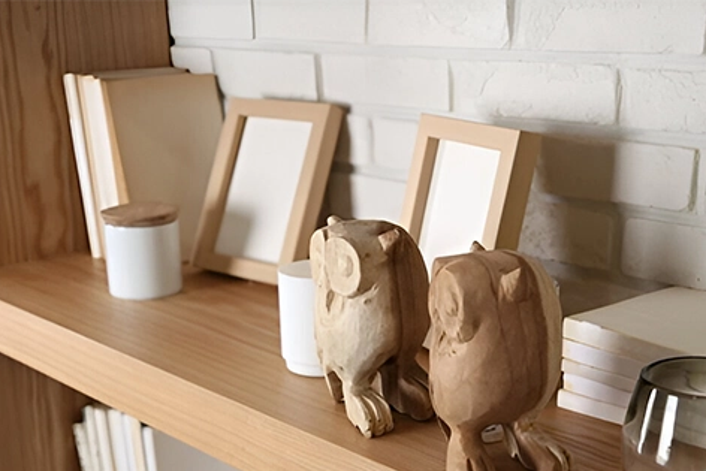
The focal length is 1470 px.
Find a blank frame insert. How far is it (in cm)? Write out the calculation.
Location: (266, 186)
Edge pixels: (231, 274), (299, 102)
Size in the image = sqrt((299 - 231)^2 + (274 - 102)^2) = 185 px
Real size: about 17.6 cm
Distance from the camera = focal length * real size / size in the image = 1470 * 17.6 / 185 = 139.8 cm
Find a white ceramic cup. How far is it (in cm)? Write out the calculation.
Location: (298, 319)
Edge pixels: (293, 262), (302, 374)
Size in the image = sqrt((302 - 293)^2 + (374 - 262)^2) = 112 px
Real size: about 8.7 cm
Distance from the camera = focal length * real size / size in the image = 1470 * 8.7 / 112 = 114.2 cm
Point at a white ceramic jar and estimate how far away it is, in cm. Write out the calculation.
Location: (142, 250)
Edge pixels: (136, 204), (148, 298)
Size in the image = sqrt((148 - 136)^2 + (298 - 204)^2) = 95 px
Real size: about 8.6 cm
Distance from the camera = focal length * real size / size in the image = 1470 * 8.6 / 95 = 133.1 cm
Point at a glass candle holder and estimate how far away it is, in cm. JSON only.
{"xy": [702, 447], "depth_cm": 88.8}
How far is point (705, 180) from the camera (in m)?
1.124
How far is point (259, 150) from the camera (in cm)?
141.0
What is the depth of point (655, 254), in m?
1.169
